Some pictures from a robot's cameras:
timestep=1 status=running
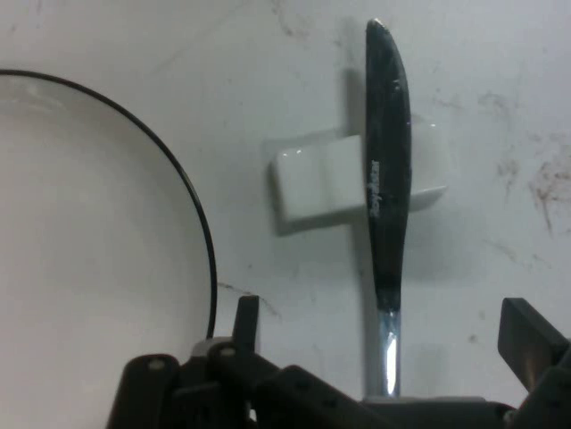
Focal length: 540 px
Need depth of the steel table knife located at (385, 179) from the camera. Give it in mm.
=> 224 millimetres.
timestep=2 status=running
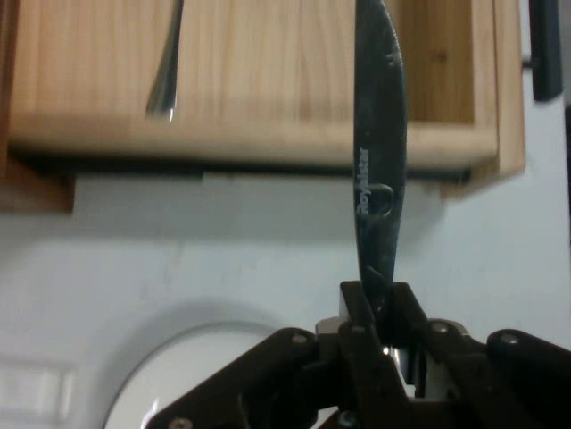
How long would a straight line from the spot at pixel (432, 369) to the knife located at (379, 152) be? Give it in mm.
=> 69 millimetres.
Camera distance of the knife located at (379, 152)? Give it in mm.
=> 168 millimetres.
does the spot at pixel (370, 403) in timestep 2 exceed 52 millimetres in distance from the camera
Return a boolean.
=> True
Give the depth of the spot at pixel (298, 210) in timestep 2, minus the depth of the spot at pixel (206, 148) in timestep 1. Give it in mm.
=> 184 millimetres.
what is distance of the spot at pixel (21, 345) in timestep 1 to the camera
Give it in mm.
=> 236 millimetres.
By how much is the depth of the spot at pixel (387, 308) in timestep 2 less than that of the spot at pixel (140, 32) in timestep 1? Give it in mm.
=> 78 millimetres.
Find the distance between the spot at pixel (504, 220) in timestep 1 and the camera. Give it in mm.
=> 241 millimetres.
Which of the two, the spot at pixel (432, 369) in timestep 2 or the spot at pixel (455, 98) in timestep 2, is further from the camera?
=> The spot at pixel (455, 98) in timestep 2.
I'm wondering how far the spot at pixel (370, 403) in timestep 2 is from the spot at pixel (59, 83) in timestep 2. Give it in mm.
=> 404 millimetres.
